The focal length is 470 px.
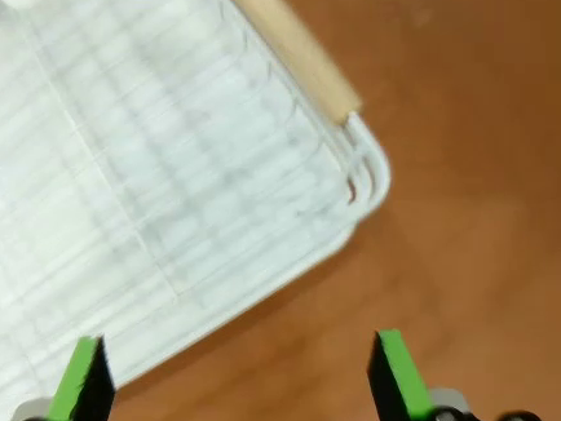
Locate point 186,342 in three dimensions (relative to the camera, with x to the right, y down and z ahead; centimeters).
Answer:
(-5.8, 8.4, 28.3)

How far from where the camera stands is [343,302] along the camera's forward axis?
288 mm

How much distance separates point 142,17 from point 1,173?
15.7 centimetres

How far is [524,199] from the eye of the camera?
292 mm

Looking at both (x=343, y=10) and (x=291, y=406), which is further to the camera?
(x=343, y=10)

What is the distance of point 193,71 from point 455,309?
23.5 centimetres

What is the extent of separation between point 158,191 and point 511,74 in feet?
0.858

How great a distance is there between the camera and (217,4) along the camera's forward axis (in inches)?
12.22

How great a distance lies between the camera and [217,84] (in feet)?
1.000

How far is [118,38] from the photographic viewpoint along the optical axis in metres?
0.312

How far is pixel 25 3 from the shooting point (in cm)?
26.1

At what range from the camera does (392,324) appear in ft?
0.932

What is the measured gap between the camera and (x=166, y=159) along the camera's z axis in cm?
30.0

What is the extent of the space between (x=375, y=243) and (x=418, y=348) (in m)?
0.073

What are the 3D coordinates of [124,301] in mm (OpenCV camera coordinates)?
(-101, 60, 291)

